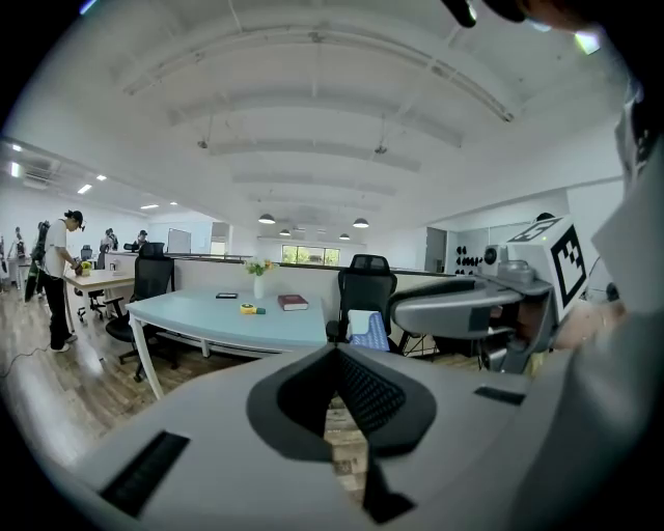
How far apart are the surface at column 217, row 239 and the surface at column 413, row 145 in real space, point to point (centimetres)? roughly 663 cm
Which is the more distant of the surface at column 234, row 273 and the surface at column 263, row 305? the surface at column 234, row 273
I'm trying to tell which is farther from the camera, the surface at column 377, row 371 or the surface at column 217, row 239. the surface at column 217, row 239
